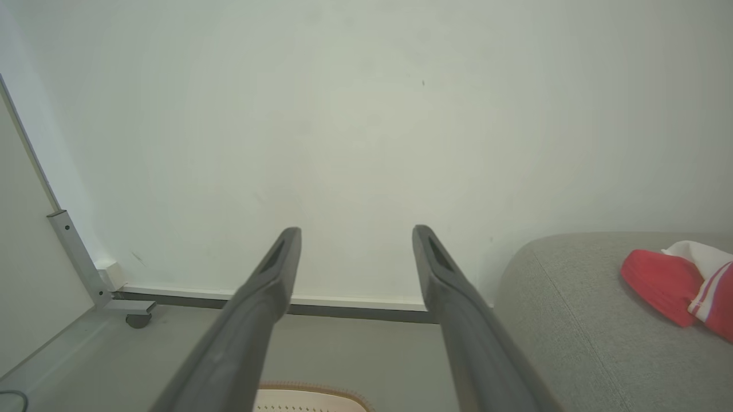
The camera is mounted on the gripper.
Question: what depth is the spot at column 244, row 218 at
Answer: 0.700 m

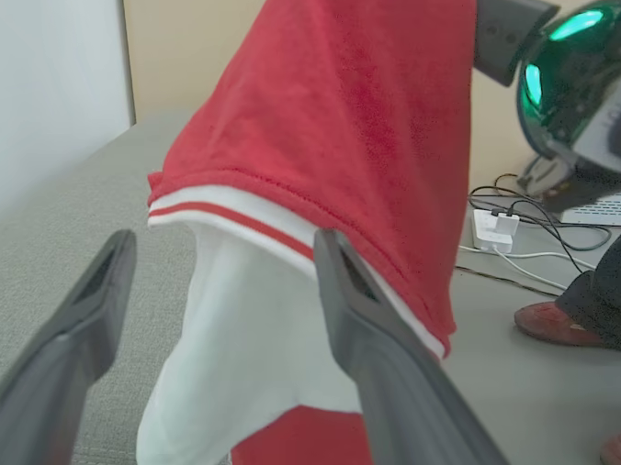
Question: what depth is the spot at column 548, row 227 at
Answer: 1.385 m

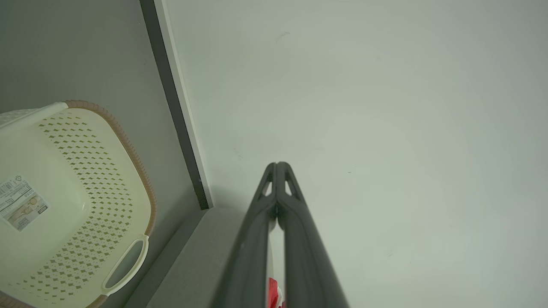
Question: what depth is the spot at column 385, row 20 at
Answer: 0.324 m

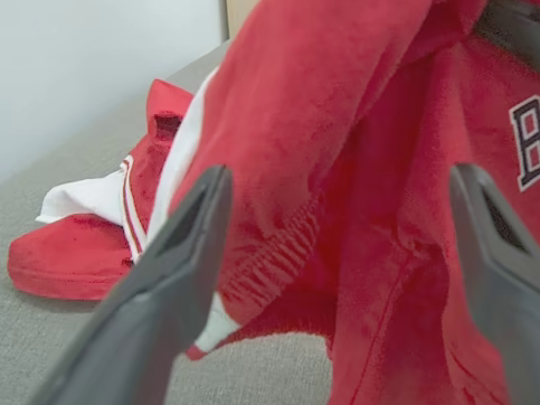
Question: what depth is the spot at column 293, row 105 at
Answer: 0.141 m

